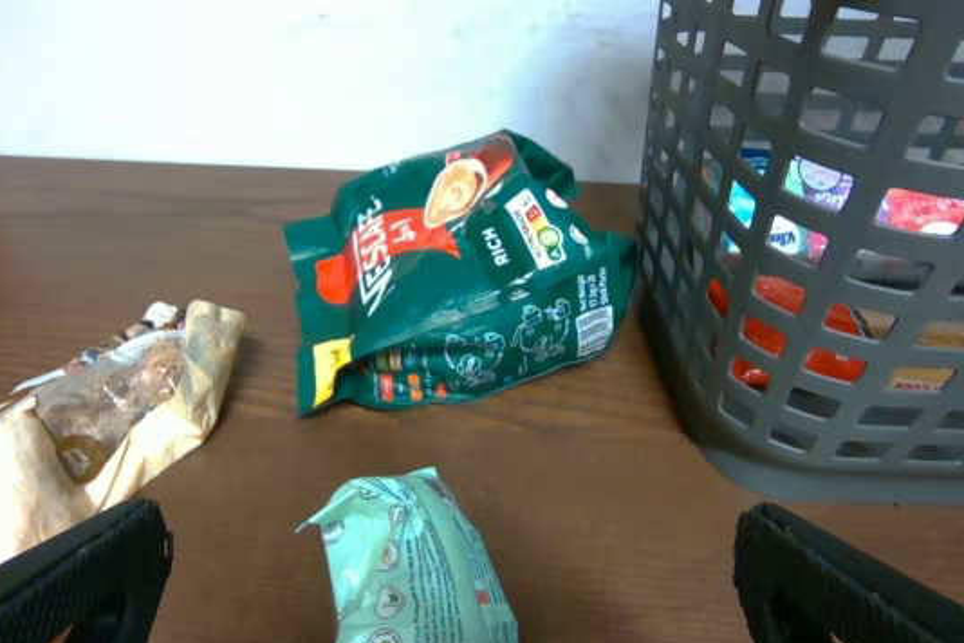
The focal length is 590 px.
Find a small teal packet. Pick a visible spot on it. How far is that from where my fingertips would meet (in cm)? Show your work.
Where the fingertips would meet: pixel (444, 533), depth ≈ 9.5 cm
Small teal packet: pixel (419, 598), depth ≈ 20.1 cm
Forward = object depth − fingertip depth = 20.1 − 9.5 = 10.6 cm
Right of the fingertips ≈ -0.9 cm
Down from the fingertips ≈ 6.0 cm
Straight-line distance = √(forward² + right² + down²) = √(10.6² + (-0.9)² + 6.0²) = 12.2 cm
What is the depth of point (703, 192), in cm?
27.2
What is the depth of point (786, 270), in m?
0.215
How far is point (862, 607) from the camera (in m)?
0.066
